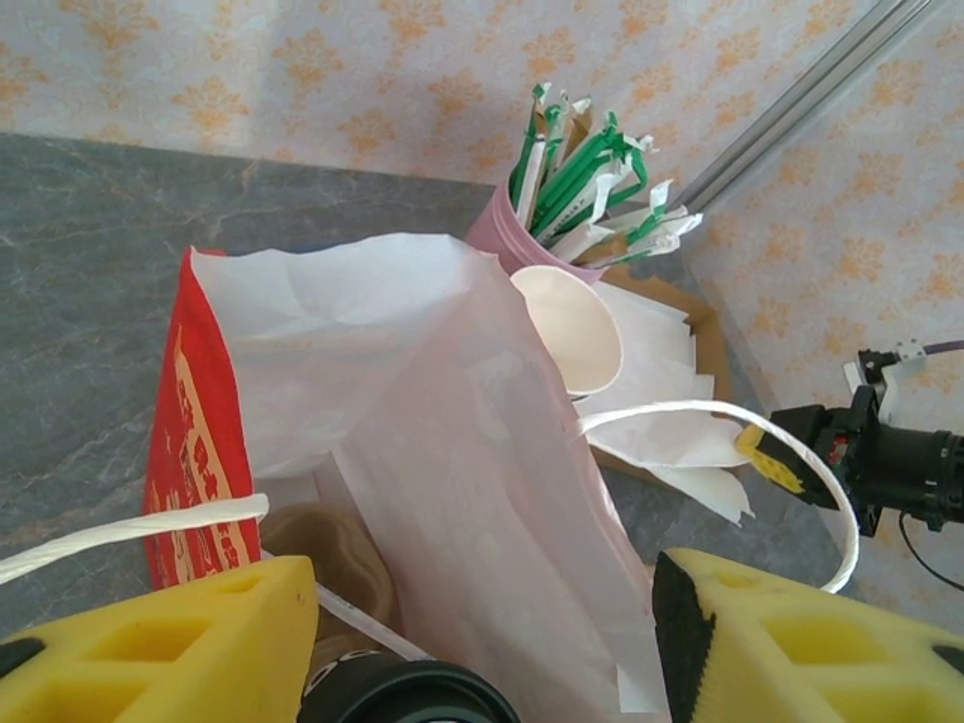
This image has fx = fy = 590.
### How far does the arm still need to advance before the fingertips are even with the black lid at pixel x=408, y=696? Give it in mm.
64 millimeters

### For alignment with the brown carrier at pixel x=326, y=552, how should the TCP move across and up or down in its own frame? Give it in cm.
left by 9 centimeters and down by 19 centimeters

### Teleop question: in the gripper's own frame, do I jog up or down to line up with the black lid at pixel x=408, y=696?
down

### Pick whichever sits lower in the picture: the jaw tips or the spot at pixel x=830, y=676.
the spot at pixel x=830, y=676

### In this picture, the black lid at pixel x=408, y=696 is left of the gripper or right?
left

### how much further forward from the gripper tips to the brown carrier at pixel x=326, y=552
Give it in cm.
20 centimeters

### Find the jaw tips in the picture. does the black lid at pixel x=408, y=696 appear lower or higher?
lower

